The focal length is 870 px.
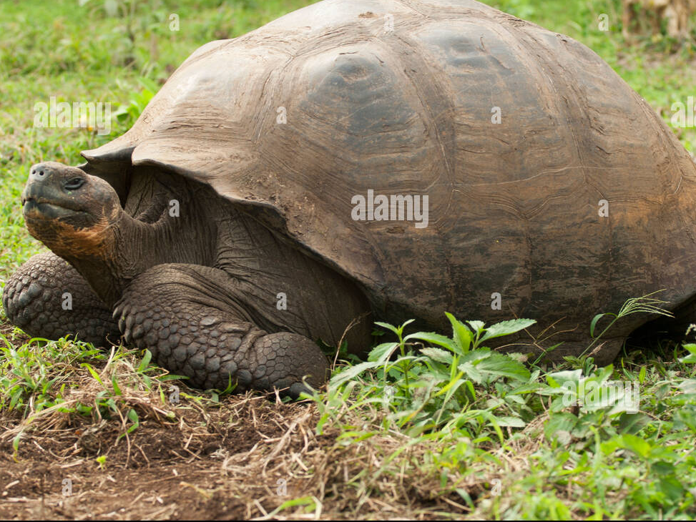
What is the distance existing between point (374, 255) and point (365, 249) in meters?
0.04

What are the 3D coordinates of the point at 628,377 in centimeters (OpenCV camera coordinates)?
(112, 47, 345)

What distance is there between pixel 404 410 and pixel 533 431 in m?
0.43

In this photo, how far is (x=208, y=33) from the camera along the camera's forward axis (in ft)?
28.8

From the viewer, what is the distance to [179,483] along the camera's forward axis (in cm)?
267

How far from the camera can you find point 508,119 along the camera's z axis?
11.0ft

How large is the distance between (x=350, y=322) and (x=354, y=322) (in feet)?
0.07

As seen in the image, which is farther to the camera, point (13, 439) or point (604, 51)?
point (604, 51)

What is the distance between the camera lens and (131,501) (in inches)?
101

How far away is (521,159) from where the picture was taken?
131 inches

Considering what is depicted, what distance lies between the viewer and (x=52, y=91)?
7.02 m

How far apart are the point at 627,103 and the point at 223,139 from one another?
1.70 m

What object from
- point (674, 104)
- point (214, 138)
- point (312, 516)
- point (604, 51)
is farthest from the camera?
point (604, 51)

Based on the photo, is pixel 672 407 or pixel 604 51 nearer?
pixel 672 407

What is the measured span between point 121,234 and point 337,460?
4.37ft

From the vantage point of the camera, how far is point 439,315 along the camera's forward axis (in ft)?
11.0

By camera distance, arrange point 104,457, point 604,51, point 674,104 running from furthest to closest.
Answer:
point 604,51 → point 674,104 → point 104,457

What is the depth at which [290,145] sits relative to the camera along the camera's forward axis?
329cm

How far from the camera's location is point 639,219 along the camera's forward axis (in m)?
3.49

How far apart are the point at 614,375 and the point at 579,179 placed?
85 centimetres

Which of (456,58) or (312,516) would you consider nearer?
(312,516)

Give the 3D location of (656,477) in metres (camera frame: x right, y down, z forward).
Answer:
(0.86, 0.61, 2.41)

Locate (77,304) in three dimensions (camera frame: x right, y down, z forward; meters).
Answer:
(-1.12, 0.18, 3.69)
